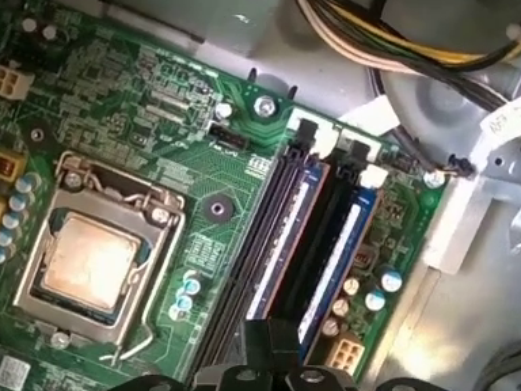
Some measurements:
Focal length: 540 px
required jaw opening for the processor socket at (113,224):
0.052 m
